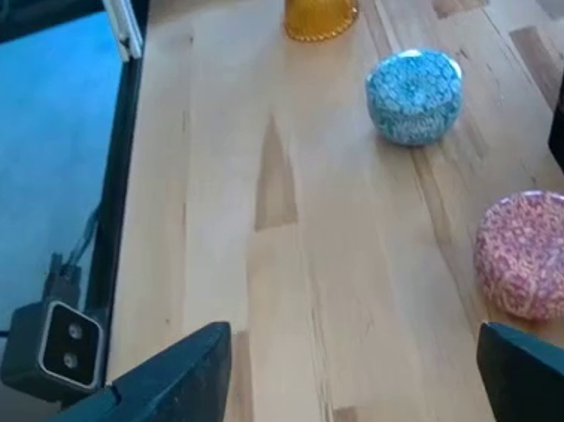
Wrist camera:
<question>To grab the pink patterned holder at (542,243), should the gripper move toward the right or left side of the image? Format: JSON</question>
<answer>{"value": "right"}</answer>
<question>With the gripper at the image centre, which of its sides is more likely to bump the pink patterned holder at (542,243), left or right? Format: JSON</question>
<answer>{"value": "right"}</answer>
